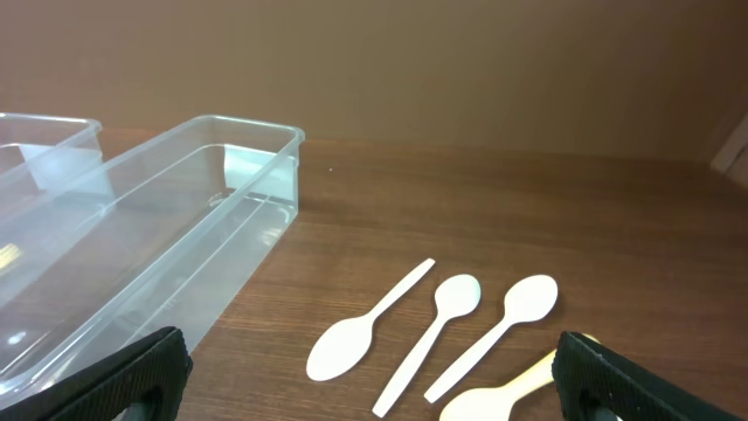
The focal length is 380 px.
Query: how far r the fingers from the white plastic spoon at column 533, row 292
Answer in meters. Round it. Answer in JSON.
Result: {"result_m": 0.29}
